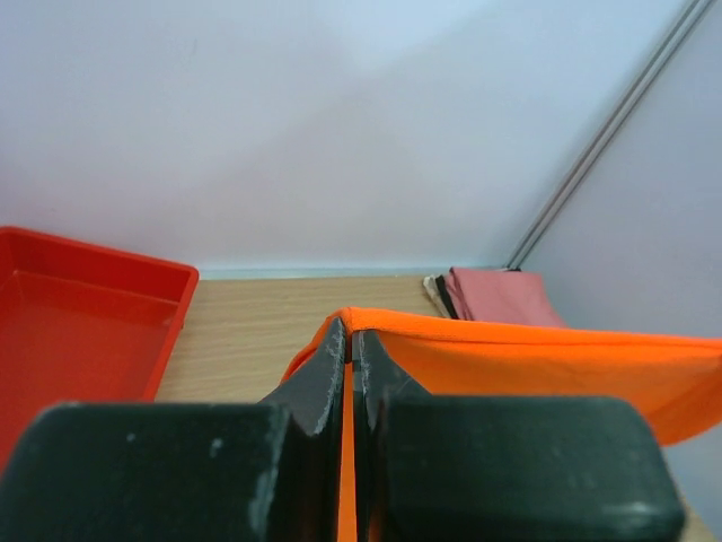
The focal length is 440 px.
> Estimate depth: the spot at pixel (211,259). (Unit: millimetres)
809 millimetres
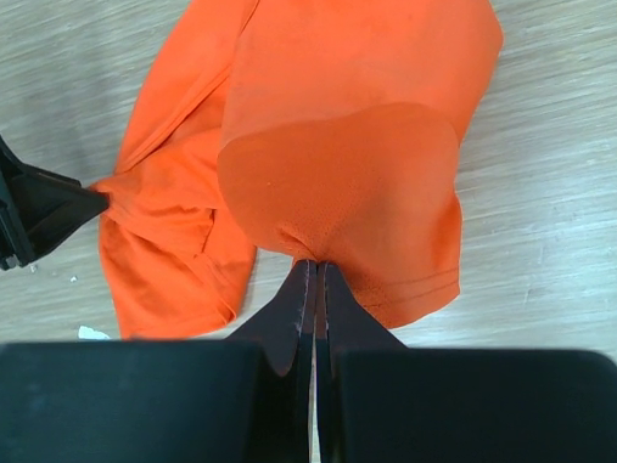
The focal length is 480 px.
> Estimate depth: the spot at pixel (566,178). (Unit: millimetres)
320 millimetres
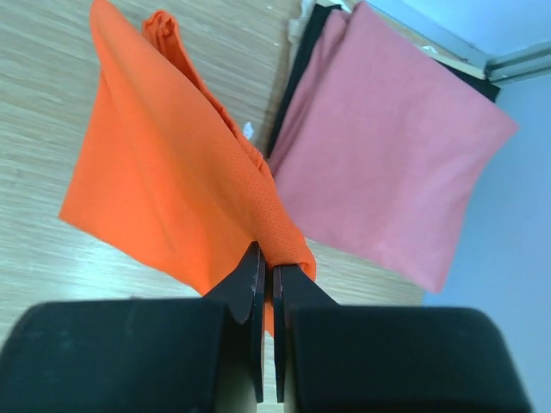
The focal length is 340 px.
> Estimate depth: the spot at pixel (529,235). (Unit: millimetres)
398 millimetres
